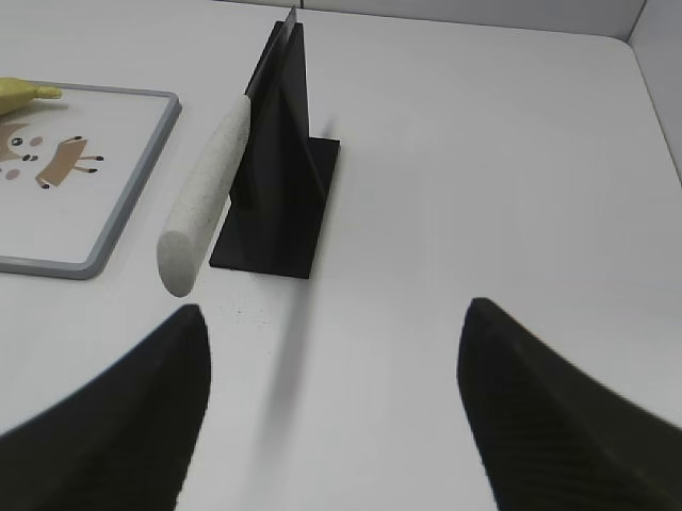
<question>Distance from camera: which is greater, the point at x=297, y=455 or the point at x=97, y=296?</question>
<answer>My answer is the point at x=97, y=296.</answer>
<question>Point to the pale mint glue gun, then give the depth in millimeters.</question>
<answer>This image doesn't seem to have a pale mint glue gun in it.</answer>
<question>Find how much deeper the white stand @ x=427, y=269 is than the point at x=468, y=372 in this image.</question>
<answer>I don't see any white stand in this image.</answer>
